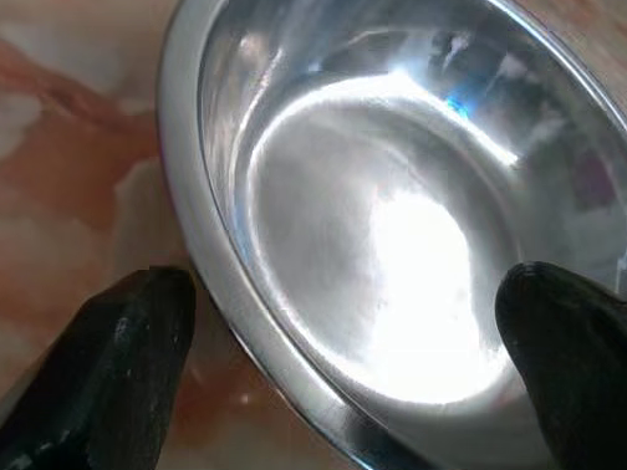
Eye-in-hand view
Operator: Does the camera see the surface at column 549, row 139 from a shorter distance than the surface at column 294, row 246? Reply YES or NO.
Robot: NO
Operator: Work out how far the surface at column 377, row 182 is from the surface at column 244, row 91. Roughly is fine.
Robot: Approximately 0.05 meters.
Operator: Which is at a greater distance from the camera, the surface at column 564, row 93 or the surface at column 279, row 18?
Robot: It's the surface at column 564, row 93.
Operator: Where along the depth axis is the surface at column 377, row 182, counting from the camera? Roughly is fine.
Robot: Its depth is about 0.17 meters.
Operator: Please report how much more distance separates the camera from the surface at column 375, row 162 than from the surface at column 244, row 91. Roughly is fine.
Robot: Roughly 0.03 meters farther from the camera.
